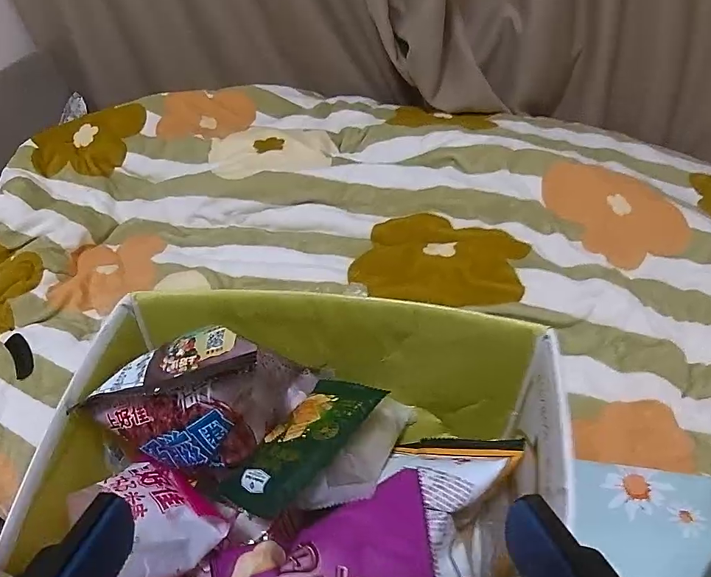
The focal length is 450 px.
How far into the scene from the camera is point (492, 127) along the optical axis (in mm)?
952

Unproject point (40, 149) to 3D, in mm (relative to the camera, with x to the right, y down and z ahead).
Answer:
(-743, -382, 869)

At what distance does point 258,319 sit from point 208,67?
1.222 m

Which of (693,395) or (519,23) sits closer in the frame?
(693,395)

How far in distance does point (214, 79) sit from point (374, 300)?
125.7 centimetres

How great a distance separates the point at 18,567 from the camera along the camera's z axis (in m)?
0.145

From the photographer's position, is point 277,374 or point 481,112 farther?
point 481,112

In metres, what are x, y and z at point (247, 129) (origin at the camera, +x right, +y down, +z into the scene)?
(-0.245, -0.389, 1.012)

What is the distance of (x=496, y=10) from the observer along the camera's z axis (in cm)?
90.1

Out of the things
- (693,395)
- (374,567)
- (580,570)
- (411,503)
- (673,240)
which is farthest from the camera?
(673,240)

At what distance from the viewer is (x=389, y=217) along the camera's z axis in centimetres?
76.8

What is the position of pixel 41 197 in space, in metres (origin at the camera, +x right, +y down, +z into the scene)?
(-0.672, -0.234, 0.804)

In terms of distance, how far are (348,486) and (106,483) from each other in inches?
5.16

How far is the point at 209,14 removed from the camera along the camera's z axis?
41.60 inches

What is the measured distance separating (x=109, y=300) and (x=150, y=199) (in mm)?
270

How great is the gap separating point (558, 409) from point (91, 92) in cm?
153.8

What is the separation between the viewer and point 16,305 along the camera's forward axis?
685 millimetres

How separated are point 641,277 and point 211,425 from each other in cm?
71.0

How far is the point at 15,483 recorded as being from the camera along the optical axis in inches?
19.75

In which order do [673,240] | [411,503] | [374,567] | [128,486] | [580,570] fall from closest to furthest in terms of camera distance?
1. [580,570]
2. [374,567]
3. [411,503]
4. [128,486]
5. [673,240]

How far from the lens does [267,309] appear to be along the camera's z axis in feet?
0.809

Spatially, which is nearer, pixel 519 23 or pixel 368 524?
pixel 368 524

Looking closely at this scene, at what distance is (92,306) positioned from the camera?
0.717 meters
